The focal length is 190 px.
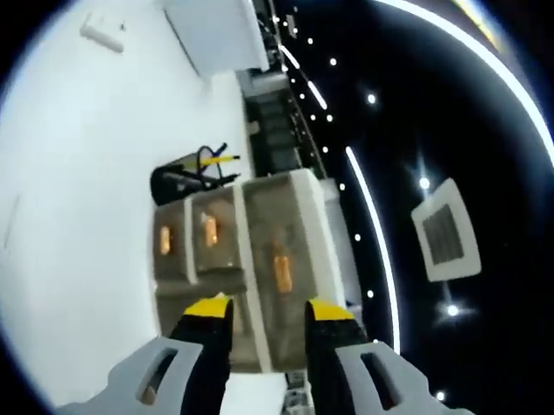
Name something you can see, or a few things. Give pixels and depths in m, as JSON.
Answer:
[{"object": "pen holder", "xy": [185, 180], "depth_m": 0.259}]

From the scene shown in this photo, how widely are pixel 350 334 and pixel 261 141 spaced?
5711 millimetres

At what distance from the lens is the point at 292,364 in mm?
139

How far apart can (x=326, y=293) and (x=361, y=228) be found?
480.7 cm

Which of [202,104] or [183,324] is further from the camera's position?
[202,104]

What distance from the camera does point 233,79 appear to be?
49.31 inches

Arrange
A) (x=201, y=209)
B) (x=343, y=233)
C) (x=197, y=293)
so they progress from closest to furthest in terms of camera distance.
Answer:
(x=197, y=293) < (x=201, y=209) < (x=343, y=233)

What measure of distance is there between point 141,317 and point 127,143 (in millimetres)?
236

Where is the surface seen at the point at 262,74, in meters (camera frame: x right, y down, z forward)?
(-0.428, -4.377, 4.940)

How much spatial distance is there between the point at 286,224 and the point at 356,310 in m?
5.028

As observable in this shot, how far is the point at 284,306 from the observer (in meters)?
0.164

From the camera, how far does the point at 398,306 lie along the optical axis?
2.599 meters

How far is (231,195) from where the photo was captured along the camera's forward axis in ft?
0.713

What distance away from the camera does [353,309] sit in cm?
398.8

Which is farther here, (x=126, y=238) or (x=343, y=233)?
(x=343, y=233)

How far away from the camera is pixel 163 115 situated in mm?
290

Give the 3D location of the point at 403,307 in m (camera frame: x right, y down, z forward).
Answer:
(2.376, 1.815, 2.473)

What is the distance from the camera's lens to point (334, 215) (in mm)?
5390
